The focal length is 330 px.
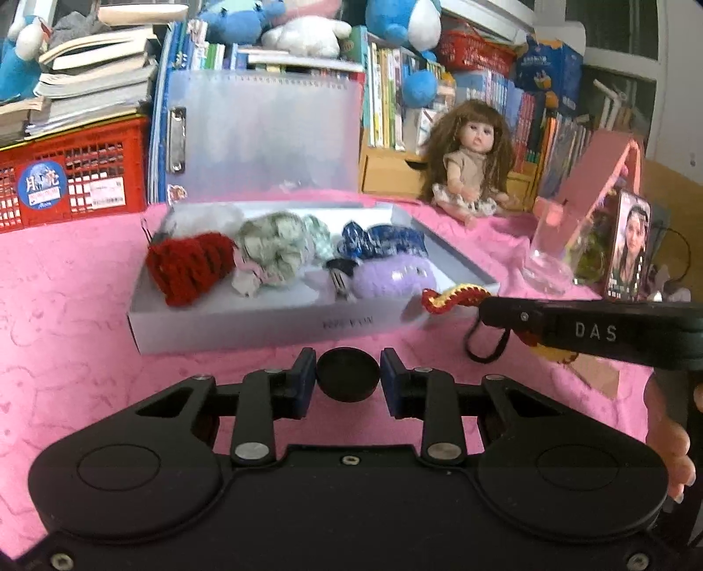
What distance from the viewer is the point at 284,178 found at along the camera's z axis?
1.690ft

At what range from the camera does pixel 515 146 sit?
74.1 cm

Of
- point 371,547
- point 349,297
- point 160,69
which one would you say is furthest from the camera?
point 160,69

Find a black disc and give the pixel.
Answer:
[349,373]

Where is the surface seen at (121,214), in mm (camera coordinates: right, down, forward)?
(-350, -96, 407)

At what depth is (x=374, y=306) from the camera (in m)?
0.233

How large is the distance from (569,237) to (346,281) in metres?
0.358

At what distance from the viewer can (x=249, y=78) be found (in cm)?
42.3

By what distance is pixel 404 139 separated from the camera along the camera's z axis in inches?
25.13

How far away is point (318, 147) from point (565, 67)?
2.358ft

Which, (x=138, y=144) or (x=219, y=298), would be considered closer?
(x=219, y=298)

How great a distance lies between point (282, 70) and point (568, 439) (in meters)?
0.591

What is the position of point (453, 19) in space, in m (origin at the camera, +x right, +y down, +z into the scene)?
(0.247, -0.616, 0.577)

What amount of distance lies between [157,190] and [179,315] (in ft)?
1.214

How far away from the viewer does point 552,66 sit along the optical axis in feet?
2.039

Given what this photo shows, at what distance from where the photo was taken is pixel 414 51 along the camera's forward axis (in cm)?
56.4

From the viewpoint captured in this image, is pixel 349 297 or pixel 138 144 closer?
pixel 349 297

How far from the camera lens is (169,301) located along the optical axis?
227 mm
